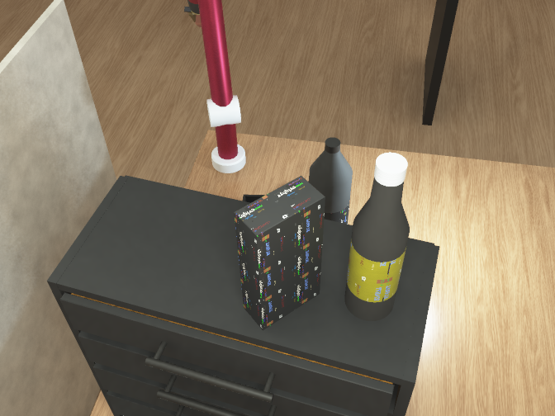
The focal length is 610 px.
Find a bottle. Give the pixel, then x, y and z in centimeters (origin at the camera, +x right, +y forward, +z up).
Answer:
(378, 243), at (10.4, 63.1, -3.6)

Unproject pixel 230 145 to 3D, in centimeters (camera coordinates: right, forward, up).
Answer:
(-11.8, 153.4, 15.7)

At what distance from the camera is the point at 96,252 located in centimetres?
81.2

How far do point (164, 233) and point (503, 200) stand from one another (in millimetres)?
970

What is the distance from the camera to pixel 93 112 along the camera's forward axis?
1729 mm

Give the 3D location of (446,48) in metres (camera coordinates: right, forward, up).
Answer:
(0.720, 2.618, 0.682)

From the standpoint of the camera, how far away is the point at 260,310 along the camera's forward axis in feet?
2.291

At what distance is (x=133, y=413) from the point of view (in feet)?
3.302

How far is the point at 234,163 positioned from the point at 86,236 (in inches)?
29.84

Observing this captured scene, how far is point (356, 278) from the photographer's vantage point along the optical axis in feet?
2.261

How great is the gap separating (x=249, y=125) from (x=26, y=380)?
5.669 ft

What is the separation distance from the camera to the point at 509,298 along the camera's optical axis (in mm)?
1305

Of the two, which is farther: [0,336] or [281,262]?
[0,336]

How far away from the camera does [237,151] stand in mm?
1572

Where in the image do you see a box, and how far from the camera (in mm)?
(280, 250), 642 mm

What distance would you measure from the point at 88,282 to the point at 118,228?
95 millimetres

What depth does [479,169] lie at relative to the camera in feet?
5.161

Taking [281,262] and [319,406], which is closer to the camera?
[281,262]

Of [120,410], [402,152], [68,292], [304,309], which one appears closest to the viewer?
[304,309]
